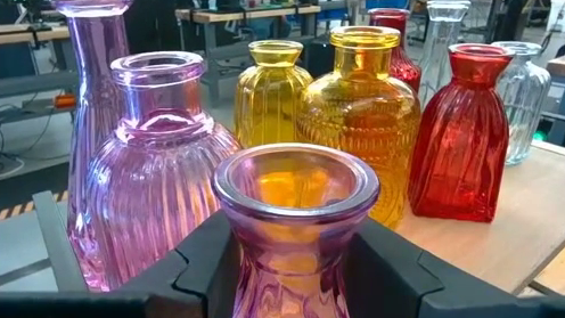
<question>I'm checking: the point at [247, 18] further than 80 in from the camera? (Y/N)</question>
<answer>Y.</answer>
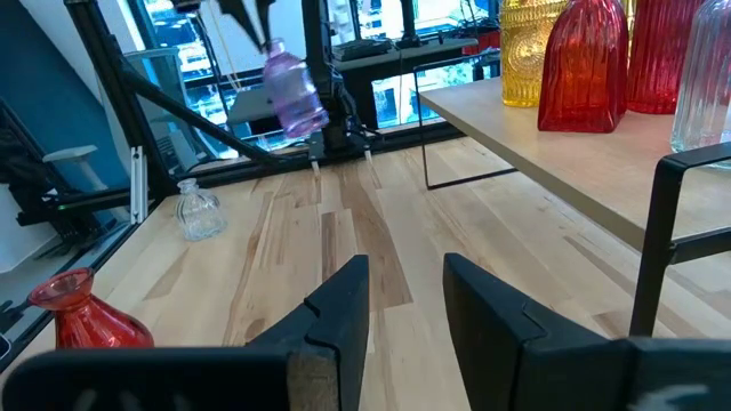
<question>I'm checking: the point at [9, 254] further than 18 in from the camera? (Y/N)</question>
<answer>Y.</answer>
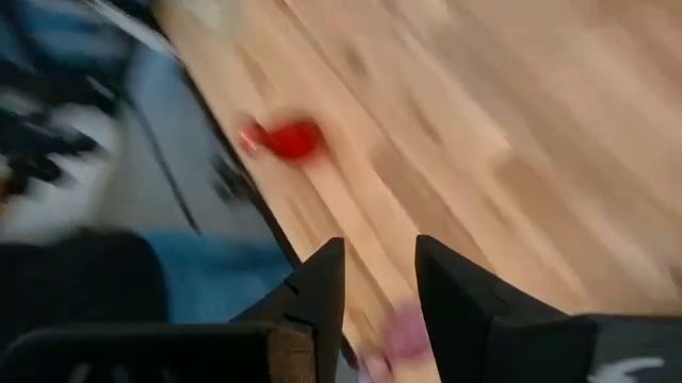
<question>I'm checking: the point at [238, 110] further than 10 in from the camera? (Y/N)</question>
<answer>Y.</answer>
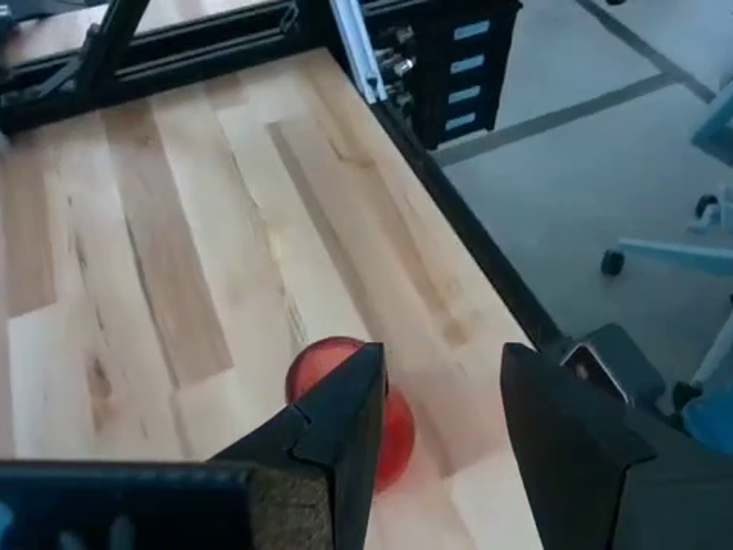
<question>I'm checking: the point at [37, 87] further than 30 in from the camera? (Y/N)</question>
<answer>N.</answer>
